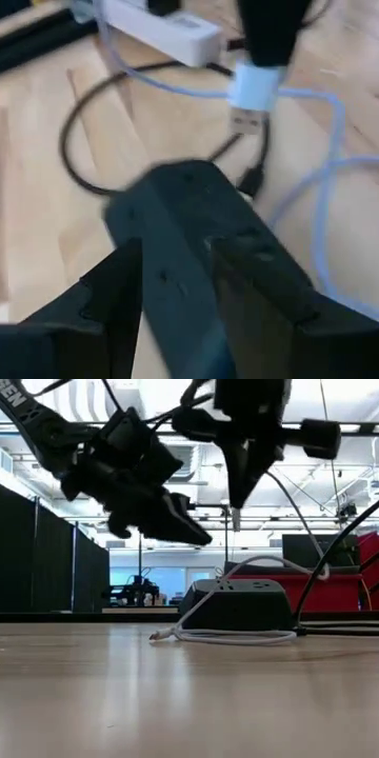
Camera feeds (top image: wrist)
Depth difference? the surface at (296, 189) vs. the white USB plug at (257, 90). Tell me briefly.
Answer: The gap is 138 mm.
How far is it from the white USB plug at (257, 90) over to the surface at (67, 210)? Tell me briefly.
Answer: Straight line: 208 mm.
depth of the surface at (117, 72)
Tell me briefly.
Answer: It's roughly 384 mm from the lens.
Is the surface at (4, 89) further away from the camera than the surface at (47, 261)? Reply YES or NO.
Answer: YES.
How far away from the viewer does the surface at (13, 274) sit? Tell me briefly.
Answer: Looks like 244 mm.
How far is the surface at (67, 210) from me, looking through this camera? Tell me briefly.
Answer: 275 mm from the camera.
